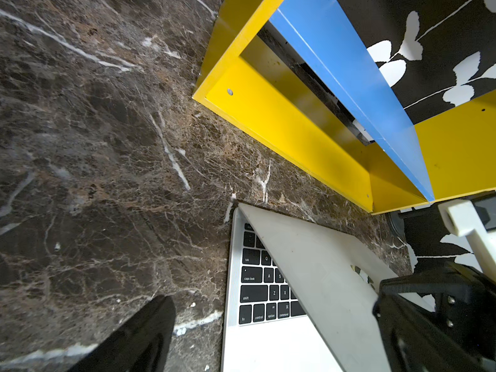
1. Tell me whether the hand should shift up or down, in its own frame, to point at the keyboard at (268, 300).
Down.
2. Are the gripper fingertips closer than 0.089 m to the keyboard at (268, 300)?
No.
